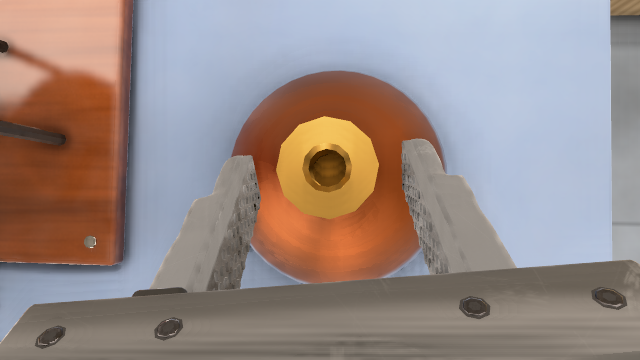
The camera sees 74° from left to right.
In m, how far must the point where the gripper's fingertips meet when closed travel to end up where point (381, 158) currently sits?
0.034

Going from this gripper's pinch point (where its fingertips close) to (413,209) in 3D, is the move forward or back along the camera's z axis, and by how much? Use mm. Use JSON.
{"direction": "back", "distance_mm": 22}

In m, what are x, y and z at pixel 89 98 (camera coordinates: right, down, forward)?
(-0.148, -0.052, 0.275)

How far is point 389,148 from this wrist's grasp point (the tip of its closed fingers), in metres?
0.040

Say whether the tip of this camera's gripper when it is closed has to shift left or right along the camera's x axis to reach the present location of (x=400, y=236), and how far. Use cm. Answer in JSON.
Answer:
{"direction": "right", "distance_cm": 3.5}

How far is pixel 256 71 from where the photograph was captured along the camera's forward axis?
283mm

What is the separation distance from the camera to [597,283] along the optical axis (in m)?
0.070

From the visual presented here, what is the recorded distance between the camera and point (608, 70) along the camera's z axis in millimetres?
267

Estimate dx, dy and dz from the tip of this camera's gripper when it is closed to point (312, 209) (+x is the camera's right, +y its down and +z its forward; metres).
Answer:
(-0.006, 0.014, -0.015)

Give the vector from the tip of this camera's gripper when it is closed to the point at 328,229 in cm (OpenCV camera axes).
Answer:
(0.0, 2.5, 2.5)

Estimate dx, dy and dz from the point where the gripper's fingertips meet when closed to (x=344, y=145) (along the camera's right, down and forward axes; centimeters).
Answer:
(0.5, -0.8, -1.5)

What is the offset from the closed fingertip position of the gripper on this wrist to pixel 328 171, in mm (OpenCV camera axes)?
(0, 0, 4)

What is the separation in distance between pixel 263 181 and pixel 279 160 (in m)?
0.049

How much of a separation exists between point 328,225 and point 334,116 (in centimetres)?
4.9

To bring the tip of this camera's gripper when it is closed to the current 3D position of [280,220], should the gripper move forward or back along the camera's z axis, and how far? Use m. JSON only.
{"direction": "forward", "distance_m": 0.032}

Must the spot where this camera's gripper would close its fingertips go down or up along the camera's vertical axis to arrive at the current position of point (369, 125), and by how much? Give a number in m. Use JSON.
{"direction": "up", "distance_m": 0.021}

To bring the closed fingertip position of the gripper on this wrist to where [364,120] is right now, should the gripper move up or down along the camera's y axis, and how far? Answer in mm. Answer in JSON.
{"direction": "up", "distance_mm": 23}

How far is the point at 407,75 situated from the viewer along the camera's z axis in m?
0.276

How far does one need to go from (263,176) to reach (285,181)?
0.050m

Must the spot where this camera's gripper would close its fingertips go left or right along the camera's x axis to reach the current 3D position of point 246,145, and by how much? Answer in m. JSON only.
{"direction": "left", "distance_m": 0.040}
